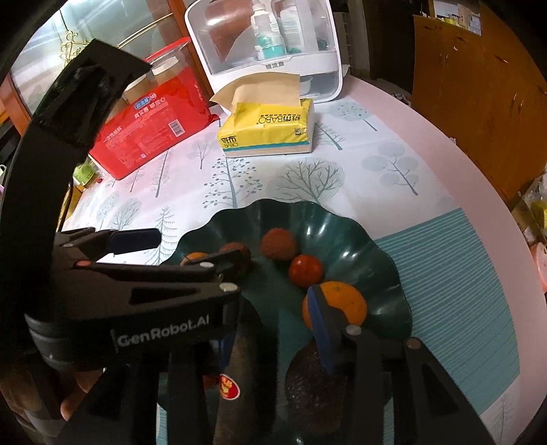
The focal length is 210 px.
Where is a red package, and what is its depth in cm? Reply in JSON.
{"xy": [171, 112], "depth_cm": 33.0}
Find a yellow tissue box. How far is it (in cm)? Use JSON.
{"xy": [257, 128], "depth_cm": 25.3}
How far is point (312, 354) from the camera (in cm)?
10.9
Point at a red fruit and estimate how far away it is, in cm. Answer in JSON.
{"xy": [306, 269], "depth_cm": 16.3}
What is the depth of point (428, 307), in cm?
14.1
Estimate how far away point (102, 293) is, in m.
0.05
